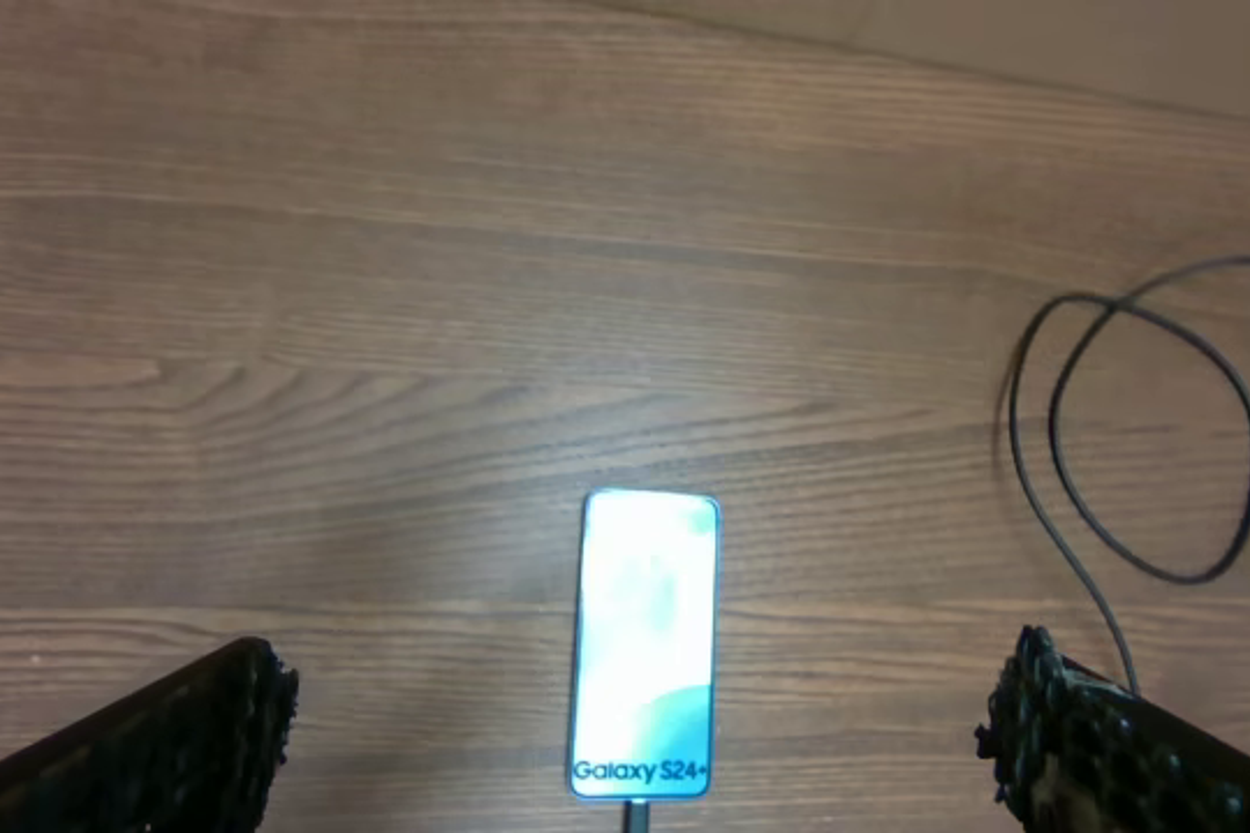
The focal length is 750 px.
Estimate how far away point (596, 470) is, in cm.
42.4
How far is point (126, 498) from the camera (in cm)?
36.8
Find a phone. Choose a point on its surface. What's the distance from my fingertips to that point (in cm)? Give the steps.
Where the fingertips would meet: at (644, 684), depth ≈ 9.5 cm
Phone: at (653, 531), depth ≈ 41.7 cm
Ahead = object depth - fingertip depth = 41.7 - 9.5 = 32.2 cm
Right of the fingertips ≈ 0.2 cm
Down from the fingertips ≈ 2.9 cm
Total distance = sqrt(ahead^2 + right^2 + down^2) = sqrt(32.2^2 + 0.2^2 + 2.9^2) = 32.3 cm
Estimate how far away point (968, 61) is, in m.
0.539
